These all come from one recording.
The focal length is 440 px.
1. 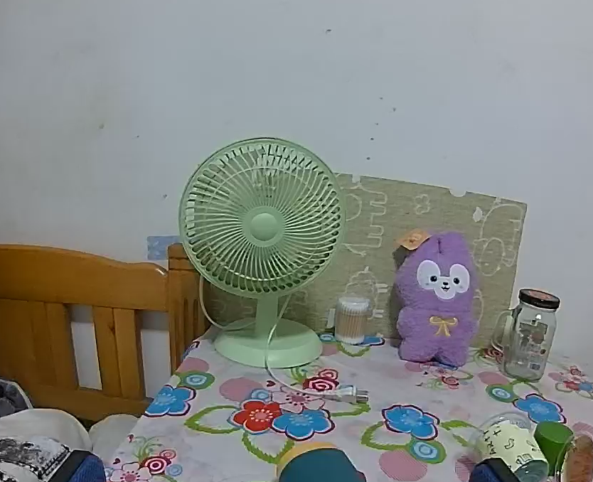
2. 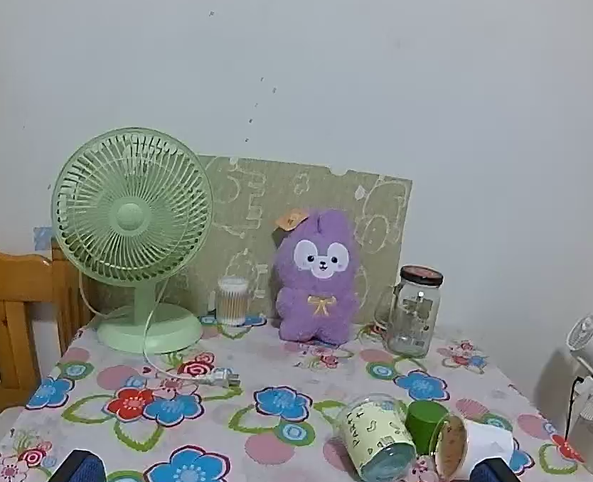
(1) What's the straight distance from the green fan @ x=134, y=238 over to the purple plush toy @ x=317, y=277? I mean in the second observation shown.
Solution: About 30.2 centimetres apart.
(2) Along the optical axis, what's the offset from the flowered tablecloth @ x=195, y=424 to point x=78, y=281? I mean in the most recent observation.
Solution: Around 25.2 centimetres deeper.
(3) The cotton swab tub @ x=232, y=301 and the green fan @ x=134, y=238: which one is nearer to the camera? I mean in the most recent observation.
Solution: That would be the green fan.
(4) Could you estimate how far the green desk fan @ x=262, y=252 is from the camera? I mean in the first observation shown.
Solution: It's 56.5 centimetres away.
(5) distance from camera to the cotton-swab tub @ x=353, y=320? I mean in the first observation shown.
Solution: It's roughly 74.5 centimetres from the lens.
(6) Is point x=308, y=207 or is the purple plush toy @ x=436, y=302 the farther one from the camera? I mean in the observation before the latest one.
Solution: The purple plush toy @ x=436, y=302, I'd say.
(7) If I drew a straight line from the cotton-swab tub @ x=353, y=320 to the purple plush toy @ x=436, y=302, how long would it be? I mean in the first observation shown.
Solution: Roughly 15.2 centimetres.
